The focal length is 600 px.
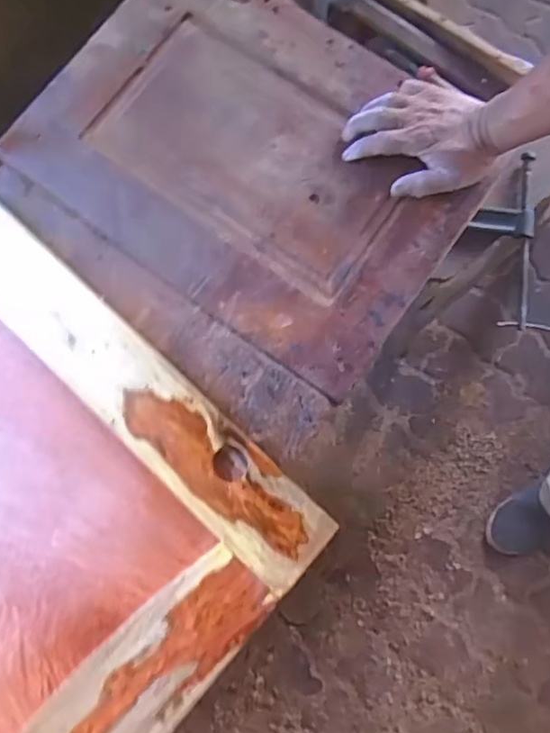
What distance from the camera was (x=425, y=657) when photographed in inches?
49.54

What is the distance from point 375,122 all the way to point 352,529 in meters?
0.905

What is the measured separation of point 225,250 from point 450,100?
0.288 metres

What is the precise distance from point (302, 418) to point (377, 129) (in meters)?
0.311

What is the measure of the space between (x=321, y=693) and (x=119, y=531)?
2.774 feet

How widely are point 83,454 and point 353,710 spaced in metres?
0.922

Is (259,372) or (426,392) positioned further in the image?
(426,392)

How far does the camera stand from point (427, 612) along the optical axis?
126.4 centimetres

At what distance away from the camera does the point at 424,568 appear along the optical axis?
127.4 centimetres

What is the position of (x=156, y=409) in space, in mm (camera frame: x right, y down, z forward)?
(-115, 37, 603)

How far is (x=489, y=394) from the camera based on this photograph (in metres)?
1.289

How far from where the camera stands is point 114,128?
25.71 inches

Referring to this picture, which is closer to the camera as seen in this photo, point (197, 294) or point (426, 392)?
point (197, 294)

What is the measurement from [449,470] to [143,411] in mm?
866

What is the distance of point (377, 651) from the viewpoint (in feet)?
4.154

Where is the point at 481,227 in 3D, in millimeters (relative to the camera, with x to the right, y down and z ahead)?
(298, -203, 829)

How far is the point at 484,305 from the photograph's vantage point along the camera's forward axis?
131.1 cm

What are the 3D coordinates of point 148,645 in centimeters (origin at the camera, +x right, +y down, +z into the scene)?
(-11.2, 24.3, 58.4)

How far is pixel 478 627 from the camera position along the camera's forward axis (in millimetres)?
1261

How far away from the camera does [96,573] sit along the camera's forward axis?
0.598 m

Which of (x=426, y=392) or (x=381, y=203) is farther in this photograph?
(x=426, y=392)
